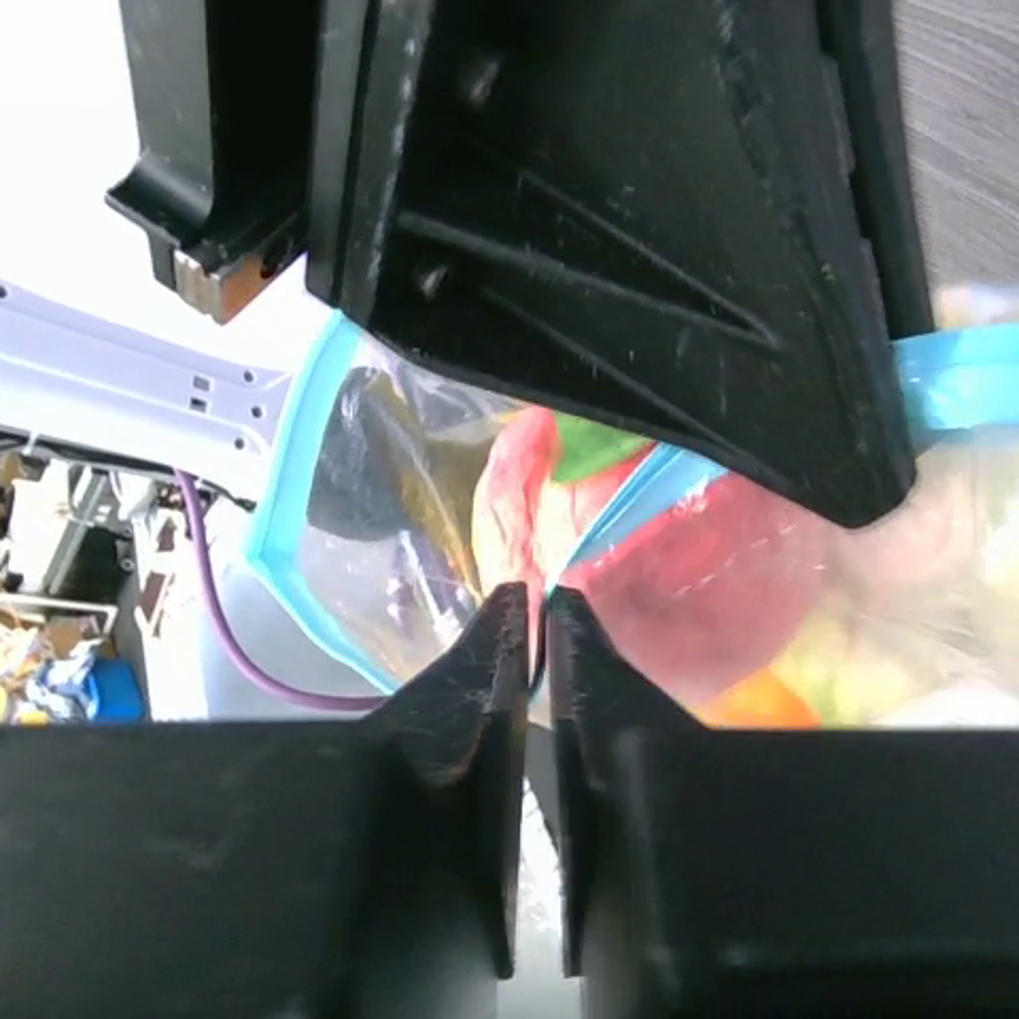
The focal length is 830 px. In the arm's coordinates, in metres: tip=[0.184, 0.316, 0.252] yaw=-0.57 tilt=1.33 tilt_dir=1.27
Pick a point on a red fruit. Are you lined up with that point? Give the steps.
Red fruit: at (699, 599)
Where the gripper would land if lowered vertically: (1005, 707)
Gap right in the image ~ 0.019 m (as if seen from straight overhead; perspective puts the point's pixel left of the landing spot)
Gap up in the image ~ 0.002 m
Image right, in the arm's axes = (cos(yaw), sin(yaw)) = (cos(-0.57), sin(-0.57)) = (0.842, -0.540)
Image up, in the arm's axes = (-sin(yaw), cos(yaw)) = (0.540, 0.842)
Move = gap right * image right + gap up * image up = 0.019 * (0.842, -0.540) + 0.002 * (0.540, 0.842) = (0.017, -0.009) m
Goal = tip + move = (0.184, 0.316) + (0.017, -0.009) = (0.201, 0.307) m
Distance to move = sqrt(0.017**2 + (-0.009)**2) = 0.019 m
Lined up (within 0.02 m)? 0.019 < 0.02, so yes
